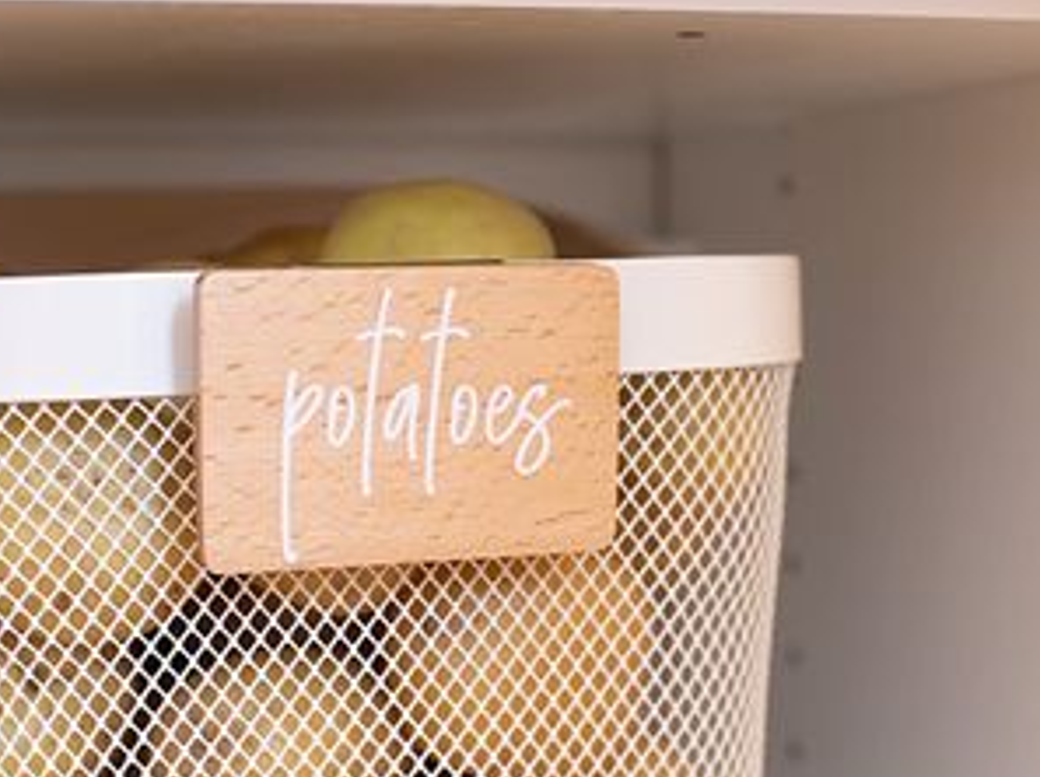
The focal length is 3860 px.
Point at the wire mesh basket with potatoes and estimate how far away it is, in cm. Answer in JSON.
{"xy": [267, 698], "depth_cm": 94.8}
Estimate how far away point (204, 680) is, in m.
0.946
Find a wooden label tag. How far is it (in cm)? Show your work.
Position in the image: (407, 414)
Edge pixels: (197, 428), (618, 400)
Apparent size = √((618 - 197)² + (428 - 400)²) = 422 px
Real size ≈ 9.9 cm
Depth = focal length · real size / apparent size = 3860 · 9.9 / 422 = 90.6 cm
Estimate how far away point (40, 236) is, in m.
1.206
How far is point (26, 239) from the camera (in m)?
1.205
